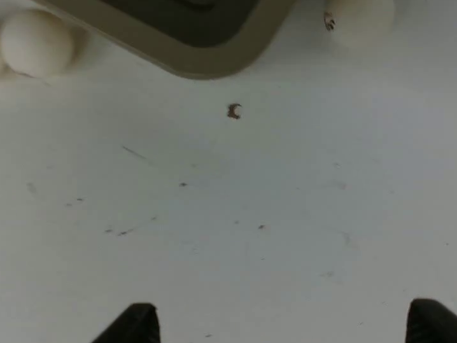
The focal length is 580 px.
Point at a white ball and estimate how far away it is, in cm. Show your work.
Location: (36, 43)
Edge pixels: (1, 52), (71, 34)
Size in the image = √((71 - 1)² + (52 - 34)²) = 72 px
Physical size ≈ 4.1 cm
Depth = focal length · physical size / size in the image = 580 · 4.1 / 72 = 33.0 cm
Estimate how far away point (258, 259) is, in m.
0.336
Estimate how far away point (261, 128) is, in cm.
35.1
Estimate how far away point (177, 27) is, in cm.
36.3
